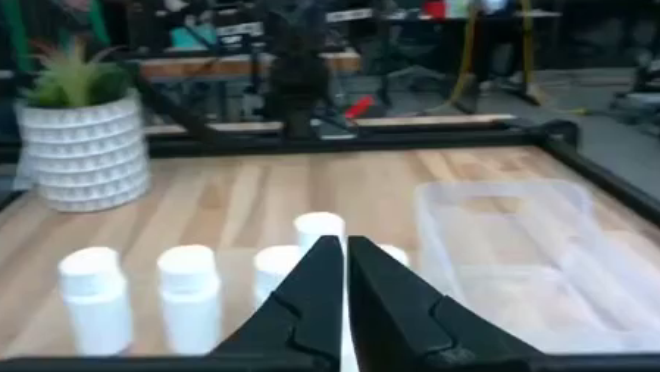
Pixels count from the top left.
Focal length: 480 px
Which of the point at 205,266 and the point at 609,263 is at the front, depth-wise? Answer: the point at 205,266
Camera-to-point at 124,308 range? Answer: 336 millimeters
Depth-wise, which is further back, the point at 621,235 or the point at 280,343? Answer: the point at 621,235
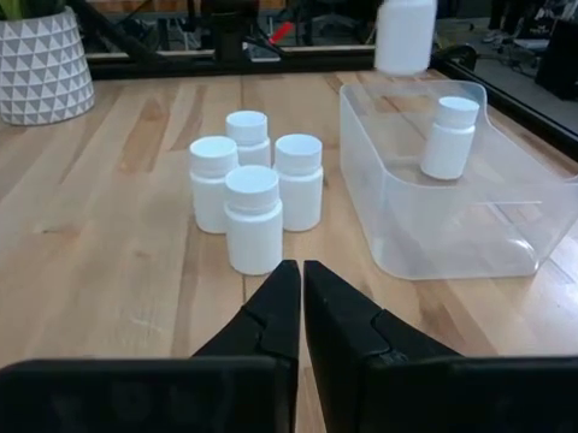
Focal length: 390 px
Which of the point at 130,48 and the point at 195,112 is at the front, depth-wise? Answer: the point at 195,112
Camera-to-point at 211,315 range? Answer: 250 millimeters
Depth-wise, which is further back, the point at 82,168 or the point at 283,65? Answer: the point at 283,65
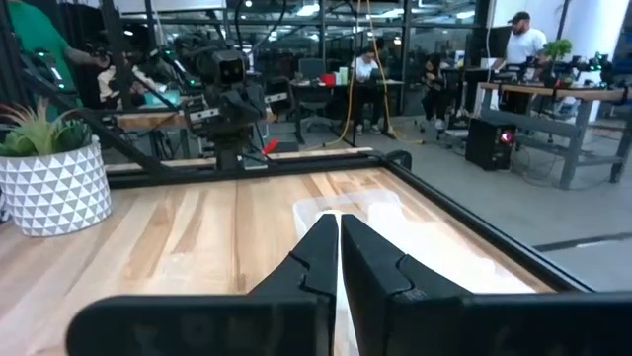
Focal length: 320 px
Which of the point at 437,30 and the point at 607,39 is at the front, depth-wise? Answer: the point at 607,39
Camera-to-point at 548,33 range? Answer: 3985 millimeters
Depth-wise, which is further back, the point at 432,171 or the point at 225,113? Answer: the point at 432,171
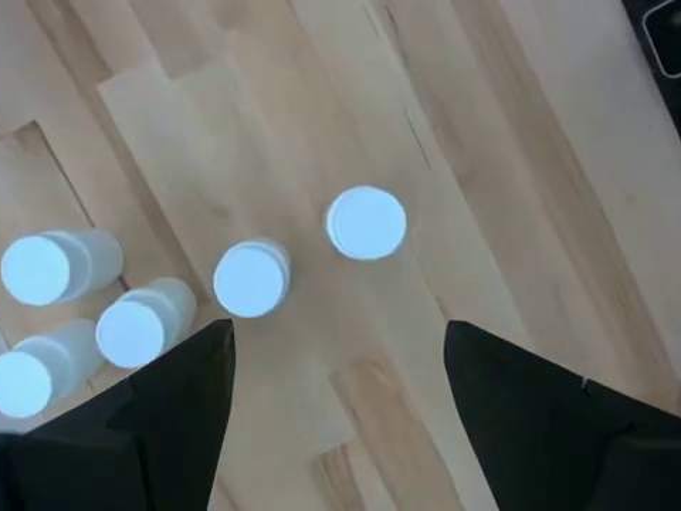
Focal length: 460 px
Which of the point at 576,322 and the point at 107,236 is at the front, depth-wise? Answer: the point at 107,236
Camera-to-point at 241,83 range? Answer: 286 millimeters
